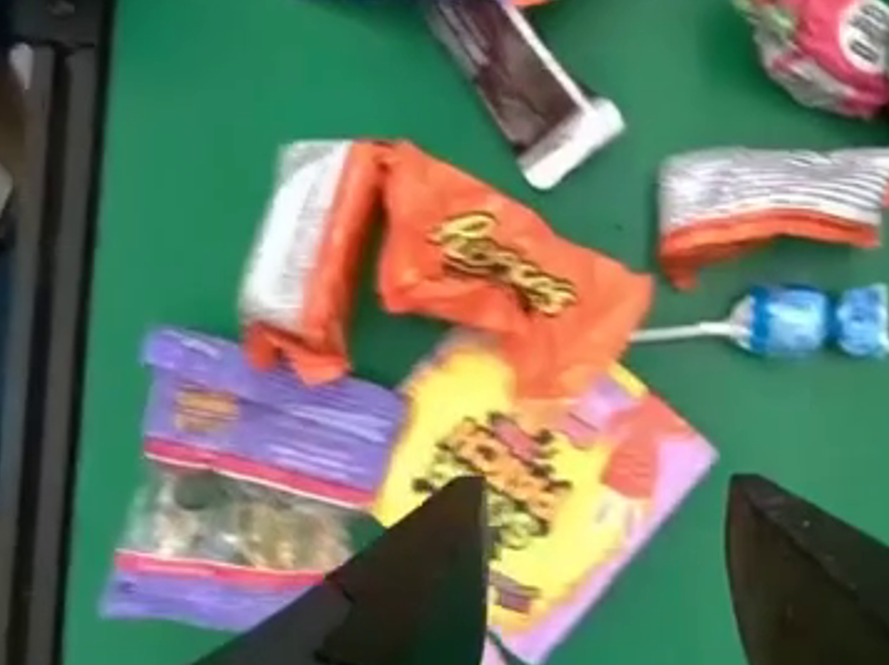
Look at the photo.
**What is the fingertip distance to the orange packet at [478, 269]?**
Estimated at 11.9 centimeters.

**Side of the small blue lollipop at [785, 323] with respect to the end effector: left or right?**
Hmm, right.

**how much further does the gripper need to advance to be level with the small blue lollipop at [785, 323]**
It's 11.1 centimeters.

